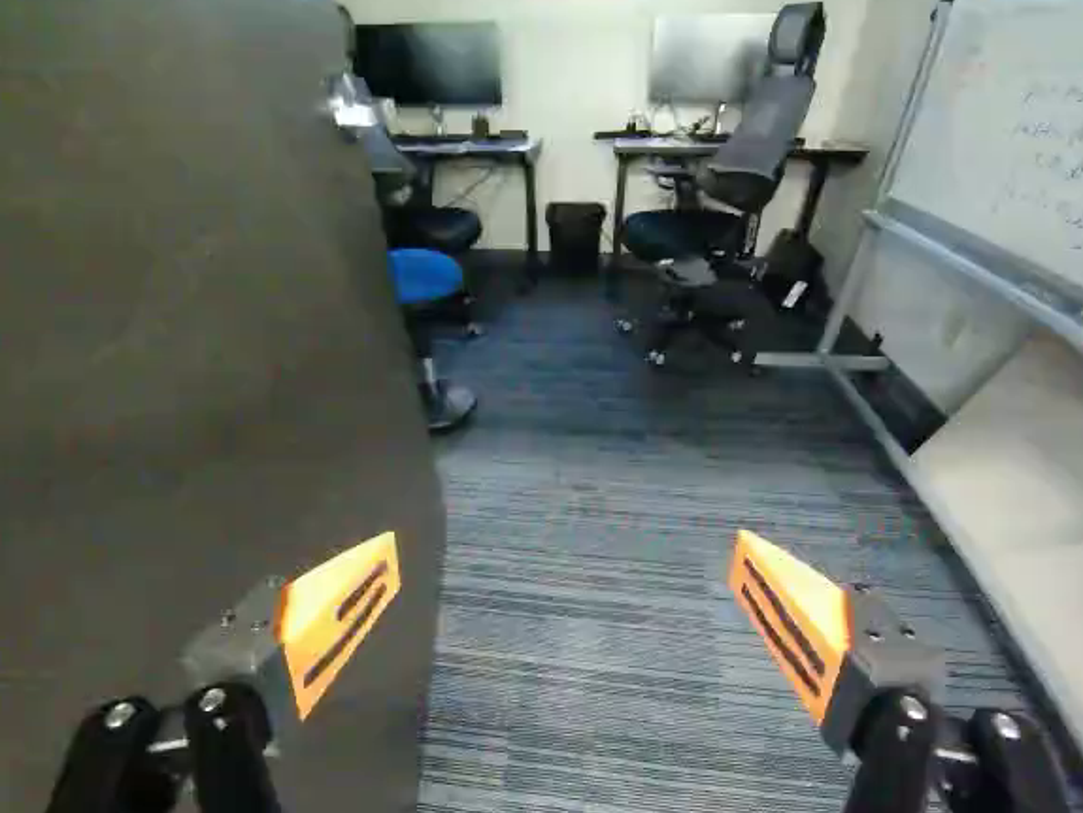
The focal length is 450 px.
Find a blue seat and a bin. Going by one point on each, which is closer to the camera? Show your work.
Blue seat: at (427, 276), depth ≈ 130.9 cm
Bin: at (576, 232), depth ≈ 278.9 cm
Compare the depths: 130.9 < 278.9
Closer: blue seat
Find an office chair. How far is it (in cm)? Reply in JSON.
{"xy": [746, 151], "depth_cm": 171.1}
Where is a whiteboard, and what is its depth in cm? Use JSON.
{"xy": [1048, 142], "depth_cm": 90.1}
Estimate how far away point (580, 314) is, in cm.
247.0
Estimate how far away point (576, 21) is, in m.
2.318
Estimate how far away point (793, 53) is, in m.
1.559
